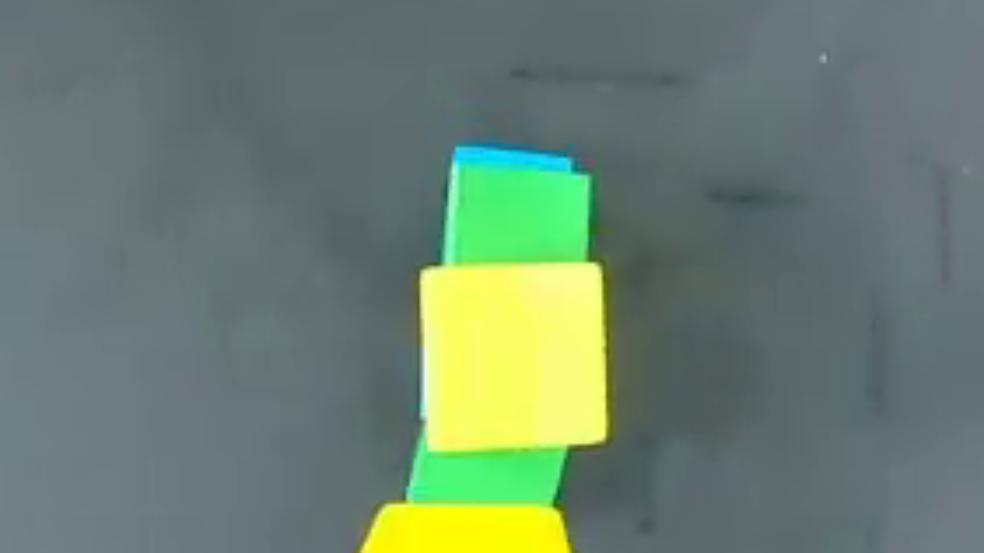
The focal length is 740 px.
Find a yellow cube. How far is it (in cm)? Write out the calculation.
Location: (513, 330)
Opposite edges: (426, 359), (605, 353)
Apparent span = √((605 − 426)² + (359 − 353)²) = 179 px
True span ≈ 2.9 cm
Distance = focal length × true span ÷ apparent span = 740 × 2.9 ÷ 179 = 12.0 cm
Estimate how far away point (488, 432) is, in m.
0.120
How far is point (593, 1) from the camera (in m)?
0.204
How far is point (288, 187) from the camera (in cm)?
20.1
